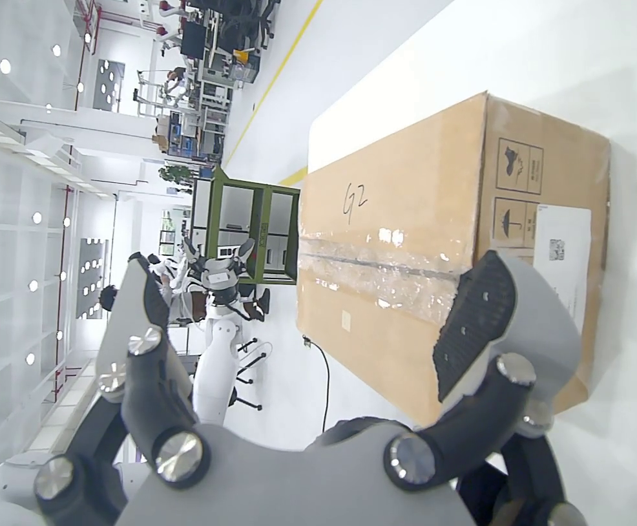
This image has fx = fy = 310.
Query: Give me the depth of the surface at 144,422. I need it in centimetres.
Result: 6.4 centimetres.
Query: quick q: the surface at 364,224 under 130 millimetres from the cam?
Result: No.
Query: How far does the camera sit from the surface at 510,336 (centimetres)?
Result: 7.5 centimetres.
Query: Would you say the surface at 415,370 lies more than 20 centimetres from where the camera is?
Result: Yes.
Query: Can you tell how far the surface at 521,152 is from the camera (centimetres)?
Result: 20.1 centimetres.
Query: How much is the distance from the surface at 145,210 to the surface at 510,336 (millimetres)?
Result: 7064 millimetres.
